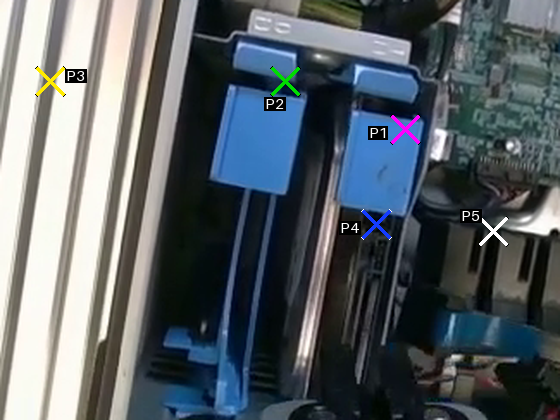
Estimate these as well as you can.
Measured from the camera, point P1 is 18.4cm away.
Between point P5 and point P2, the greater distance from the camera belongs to point P5.
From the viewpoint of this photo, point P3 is 33.2cm away.
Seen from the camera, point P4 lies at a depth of 19.2cm.
